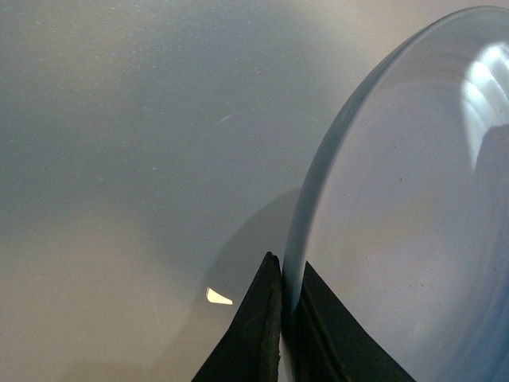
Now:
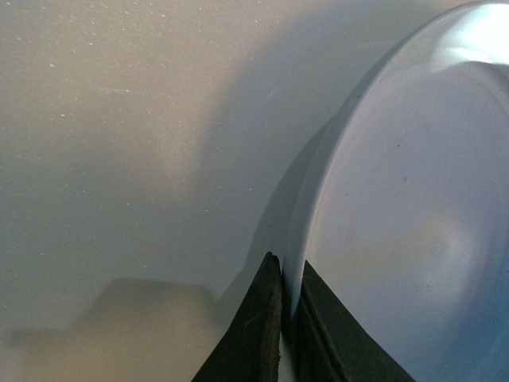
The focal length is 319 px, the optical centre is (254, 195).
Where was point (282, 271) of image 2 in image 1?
on the gripper
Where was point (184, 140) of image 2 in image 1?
[234, 228]
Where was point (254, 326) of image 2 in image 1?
on the gripper
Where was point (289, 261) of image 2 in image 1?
on the gripper
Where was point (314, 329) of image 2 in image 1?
on the gripper
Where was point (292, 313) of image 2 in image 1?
on the gripper
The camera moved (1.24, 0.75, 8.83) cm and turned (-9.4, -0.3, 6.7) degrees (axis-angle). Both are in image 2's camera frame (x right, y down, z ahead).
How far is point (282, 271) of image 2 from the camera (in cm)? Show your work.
In image 1: it moves with the camera, so can't triangulate
Depth ≈ 8.7 cm
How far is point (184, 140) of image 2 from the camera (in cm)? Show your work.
In image 1: (234, 228)
Lens distortion: small
Corrected for the turn = (234, 228) rotated by (9.4, 0.3, -6.7) degrees = (237, 178)
Disparity in x = 237 - 184 = 53 px
Pixels from centre = 237 - 254 = -17 px
Depth = (focal length * move right - pixels from centre * move ahead) / disparity = (319 * 1.24 - (-17) * 8.83) / 53 = (395.56 - (-150.11)) / 53 = 545.67 / 53 = 10.3 cm
